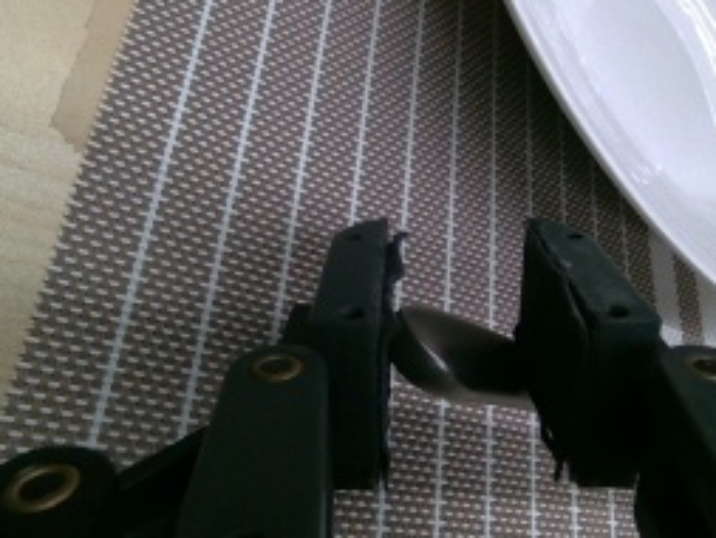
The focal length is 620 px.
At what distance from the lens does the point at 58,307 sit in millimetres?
98

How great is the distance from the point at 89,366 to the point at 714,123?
0.712ft

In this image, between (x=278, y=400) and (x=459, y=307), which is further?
(x=459, y=307)

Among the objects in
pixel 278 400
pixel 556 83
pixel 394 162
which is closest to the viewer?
pixel 278 400

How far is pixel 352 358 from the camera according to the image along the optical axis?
0.07 metres

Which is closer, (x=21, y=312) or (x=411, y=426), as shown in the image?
(x=21, y=312)

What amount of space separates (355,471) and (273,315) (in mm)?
42

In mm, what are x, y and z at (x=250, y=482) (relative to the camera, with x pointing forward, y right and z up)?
(56, -9, -19)

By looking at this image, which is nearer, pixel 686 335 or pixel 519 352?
pixel 519 352

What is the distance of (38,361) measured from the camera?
94mm

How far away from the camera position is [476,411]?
13.1 centimetres

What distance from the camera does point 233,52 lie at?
0.413 ft

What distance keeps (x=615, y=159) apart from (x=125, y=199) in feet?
0.31

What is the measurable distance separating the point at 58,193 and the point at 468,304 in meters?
0.08

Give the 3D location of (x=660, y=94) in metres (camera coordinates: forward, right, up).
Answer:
(0.199, 0.103, 0.059)

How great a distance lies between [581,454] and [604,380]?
11mm

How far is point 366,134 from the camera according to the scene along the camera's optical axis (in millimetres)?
137

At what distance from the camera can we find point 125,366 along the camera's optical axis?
0.10m

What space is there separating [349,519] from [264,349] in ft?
0.17

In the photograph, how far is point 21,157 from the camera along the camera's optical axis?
0.10 m

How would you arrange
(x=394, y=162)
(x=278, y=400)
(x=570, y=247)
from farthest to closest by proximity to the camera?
(x=394, y=162) > (x=570, y=247) > (x=278, y=400)

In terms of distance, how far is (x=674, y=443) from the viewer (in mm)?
63

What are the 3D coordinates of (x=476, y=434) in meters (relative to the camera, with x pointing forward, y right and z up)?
(0.130, 0.025, -0.035)
